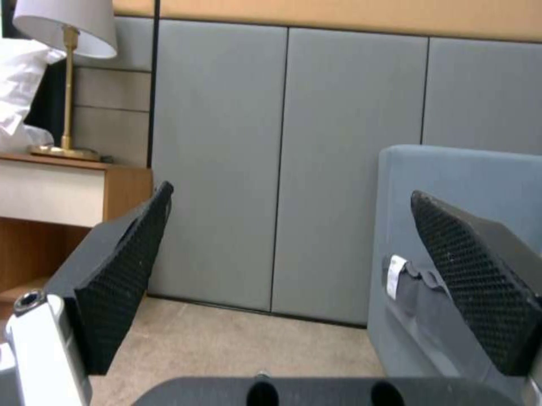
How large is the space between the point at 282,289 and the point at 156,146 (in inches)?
27.93

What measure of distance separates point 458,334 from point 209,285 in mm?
953

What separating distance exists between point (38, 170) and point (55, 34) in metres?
0.415

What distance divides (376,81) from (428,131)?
25.3cm

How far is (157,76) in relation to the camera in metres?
1.159

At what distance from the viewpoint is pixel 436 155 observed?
924mm

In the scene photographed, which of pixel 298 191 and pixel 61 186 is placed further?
pixel 298 191

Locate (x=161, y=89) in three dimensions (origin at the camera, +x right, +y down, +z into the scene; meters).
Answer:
(-0.472, -0.359, 1.162)

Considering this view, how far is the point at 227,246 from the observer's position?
1.182 m

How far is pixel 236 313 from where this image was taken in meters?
1.157

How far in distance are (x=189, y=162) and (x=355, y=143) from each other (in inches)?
27.21

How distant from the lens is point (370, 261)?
1133 millimetres

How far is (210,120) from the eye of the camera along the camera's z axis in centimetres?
115.4

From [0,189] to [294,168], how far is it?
100.6 centimetres

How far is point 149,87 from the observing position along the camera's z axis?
116.0 centimetres

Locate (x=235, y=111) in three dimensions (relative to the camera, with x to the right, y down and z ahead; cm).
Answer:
(-15.5, -28.5, 114.4)

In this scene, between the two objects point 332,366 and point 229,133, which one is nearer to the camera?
point 332,366

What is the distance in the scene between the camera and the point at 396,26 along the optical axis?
1073 mm

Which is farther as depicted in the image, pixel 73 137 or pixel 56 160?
pixel 73 137

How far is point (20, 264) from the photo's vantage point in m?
0.987

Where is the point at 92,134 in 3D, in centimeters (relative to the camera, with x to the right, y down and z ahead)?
(-78.9, -22.4, 119.3)
